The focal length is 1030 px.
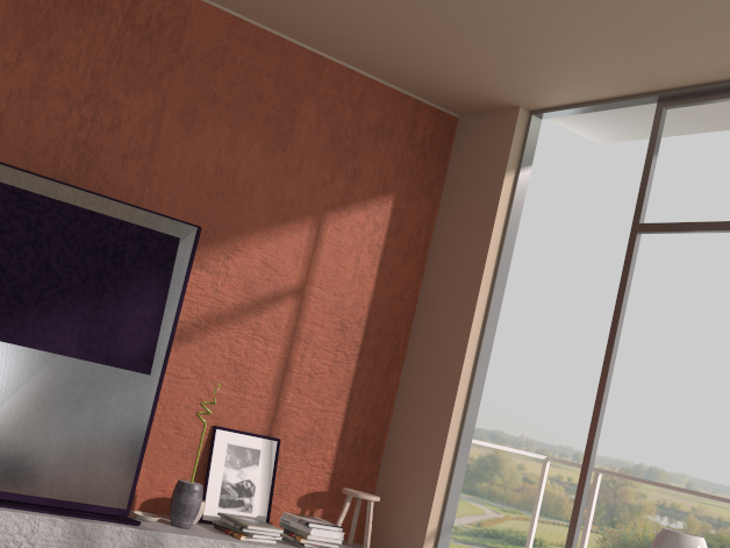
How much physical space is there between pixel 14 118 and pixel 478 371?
3.04 m

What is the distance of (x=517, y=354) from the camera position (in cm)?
2309

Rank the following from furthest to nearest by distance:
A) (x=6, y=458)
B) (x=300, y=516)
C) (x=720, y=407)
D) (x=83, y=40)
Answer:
(x=720, y=407) > (x=300, y=516) > (x=83, y=40) > (x=6, y=458)

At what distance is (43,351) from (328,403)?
2.04 meters

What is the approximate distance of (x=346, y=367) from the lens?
21.3 feet

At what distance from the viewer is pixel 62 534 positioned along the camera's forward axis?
15.9ft

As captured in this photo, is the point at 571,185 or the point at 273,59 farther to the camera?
the point at 571,185

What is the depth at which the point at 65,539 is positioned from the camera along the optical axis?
486cm

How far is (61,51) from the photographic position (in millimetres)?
5397

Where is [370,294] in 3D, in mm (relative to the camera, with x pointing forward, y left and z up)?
(6577, -32, -134)

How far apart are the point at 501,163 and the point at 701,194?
18176 mm

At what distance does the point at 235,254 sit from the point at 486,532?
1786 cm

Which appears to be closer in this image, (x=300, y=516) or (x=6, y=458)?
(x=6, y=458)

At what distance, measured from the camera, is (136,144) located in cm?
565

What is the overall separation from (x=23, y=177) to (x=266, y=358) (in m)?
1.89

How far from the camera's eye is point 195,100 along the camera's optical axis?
5.85 metres

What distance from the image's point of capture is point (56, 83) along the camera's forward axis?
5382 mm

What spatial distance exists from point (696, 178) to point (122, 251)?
2029cm

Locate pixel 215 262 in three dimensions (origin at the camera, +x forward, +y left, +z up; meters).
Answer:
(5.94, 0.86, 0.07)

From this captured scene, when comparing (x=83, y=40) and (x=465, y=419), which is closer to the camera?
(x=83, y=40)

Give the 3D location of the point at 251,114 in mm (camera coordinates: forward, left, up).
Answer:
(6057, 665, 932)

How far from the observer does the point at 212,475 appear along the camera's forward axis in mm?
5881

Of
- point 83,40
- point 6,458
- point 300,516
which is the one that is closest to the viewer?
point 6,458
